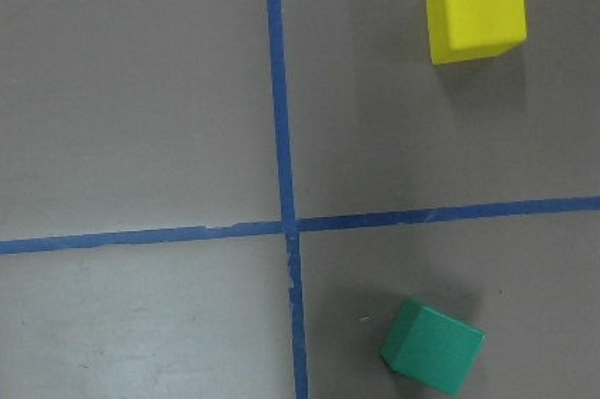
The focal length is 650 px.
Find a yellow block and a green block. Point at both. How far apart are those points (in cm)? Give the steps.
Yellow block: pixel (475, 2), depth ≈ 41.7 cm
Green block: pixel (431, 347), depth ≈ 44.7 cm
Gap in the image plane ≈ 22.4 cm
Depth gap = 44.7 − 41.7 = 3.0 cm
Distance = √(gap in the image plane² + depth gap²) = √(22.4² + 3.0²) = 22.6 cm
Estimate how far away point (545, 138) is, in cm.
47.6
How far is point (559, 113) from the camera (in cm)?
47.3
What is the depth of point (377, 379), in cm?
50.5
